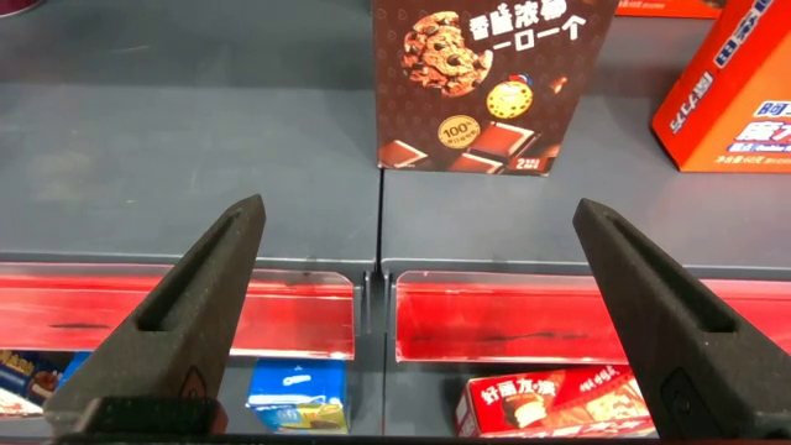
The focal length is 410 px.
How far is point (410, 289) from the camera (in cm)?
17.6
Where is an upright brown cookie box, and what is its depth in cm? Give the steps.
Position in the image: (494, 80)
Edge pixels: (376, 87), (583, 87)
Size in pixels = 583 − 376 = 207 px
True size ≈ 9.3 cm
Distance from the camera = focal length × true size / size in pixels = 410 × 9.3 / 207 = 18.4 cm
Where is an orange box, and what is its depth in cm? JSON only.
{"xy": [729, 87], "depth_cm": 19.4}
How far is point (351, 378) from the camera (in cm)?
56.1
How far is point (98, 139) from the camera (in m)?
0.234
